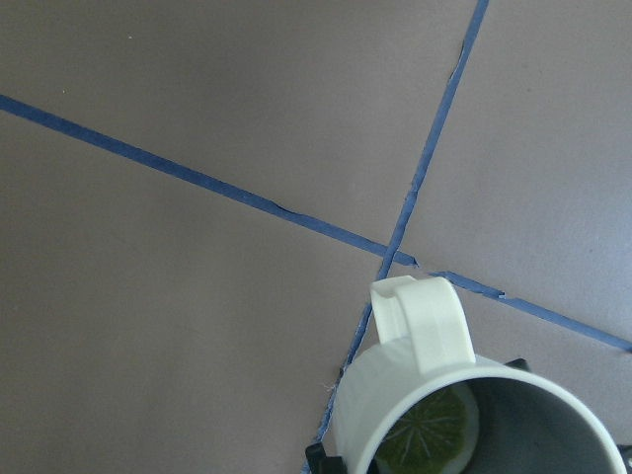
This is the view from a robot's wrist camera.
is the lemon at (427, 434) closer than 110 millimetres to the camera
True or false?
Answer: False
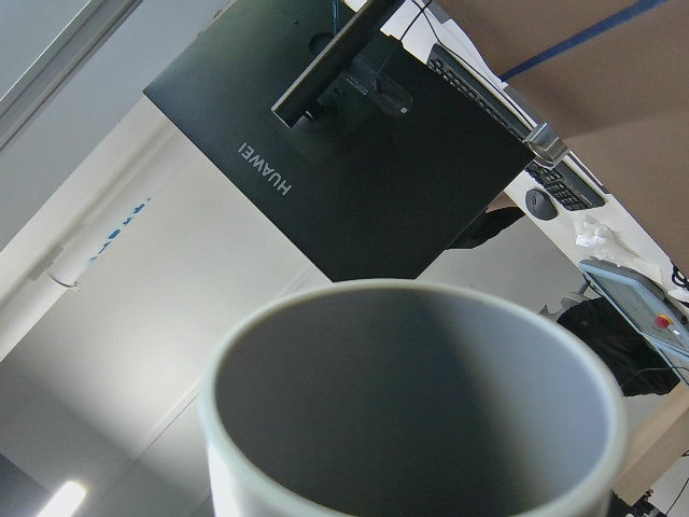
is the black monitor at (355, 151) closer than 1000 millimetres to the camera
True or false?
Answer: True
